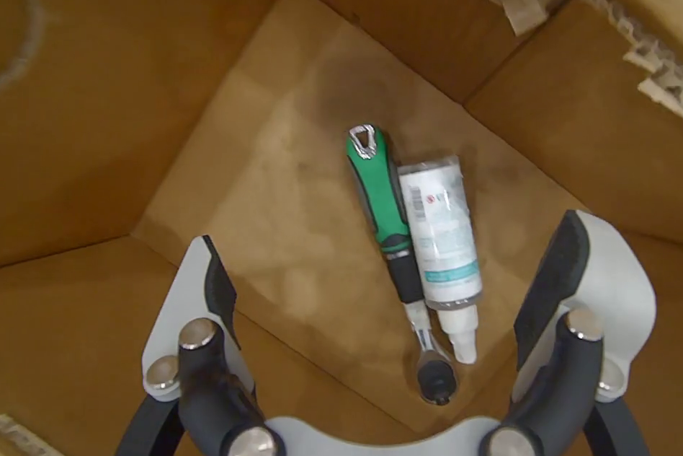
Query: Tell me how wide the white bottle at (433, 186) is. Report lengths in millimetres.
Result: roughly 36 mm
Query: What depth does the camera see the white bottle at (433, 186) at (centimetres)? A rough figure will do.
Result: roughly 21 cm
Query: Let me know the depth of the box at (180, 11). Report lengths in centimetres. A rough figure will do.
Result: roughly 17 cm
